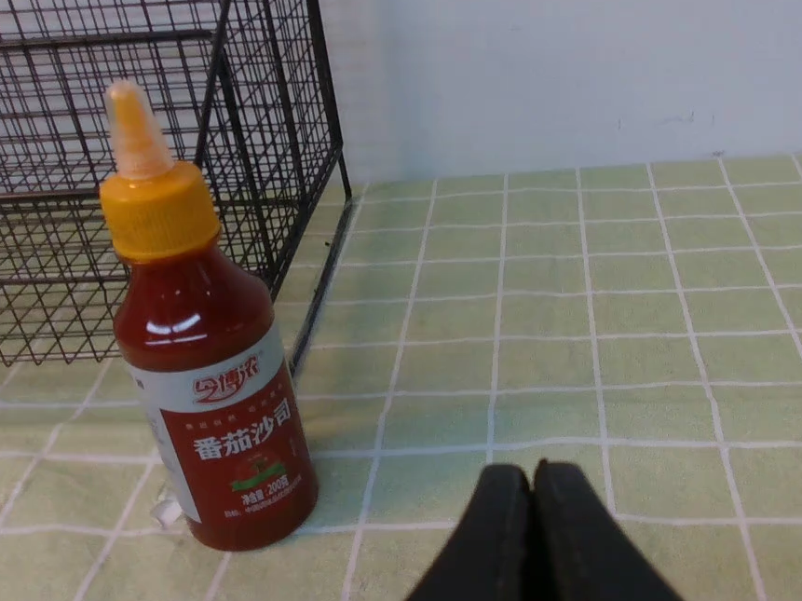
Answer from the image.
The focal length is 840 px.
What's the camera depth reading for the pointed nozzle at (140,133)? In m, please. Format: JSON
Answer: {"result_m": 0.252}
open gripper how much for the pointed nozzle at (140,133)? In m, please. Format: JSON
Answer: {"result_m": 0.015}
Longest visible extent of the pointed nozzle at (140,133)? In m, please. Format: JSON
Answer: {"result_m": 0.029}
